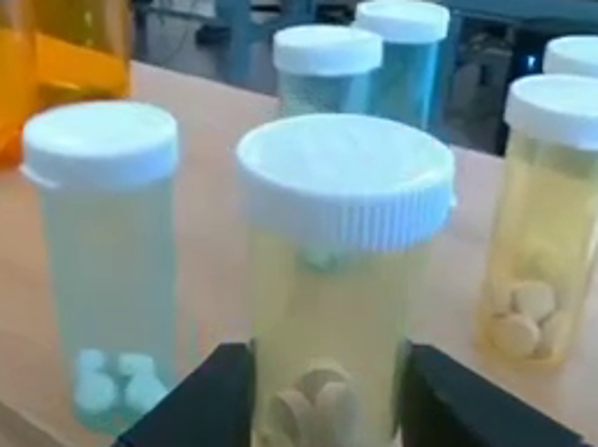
Planning a pinch grasp: is the pale green bottle at [103, 265] narrower than the 0.97 cm finger gap? no
Give me the depth of the pale yellow bottle at [330, 357]. Somewhere near 10.1 cm.
How long is the pale green bottle at [103, 265] at its longest point? Best guess, 6.7 cm.
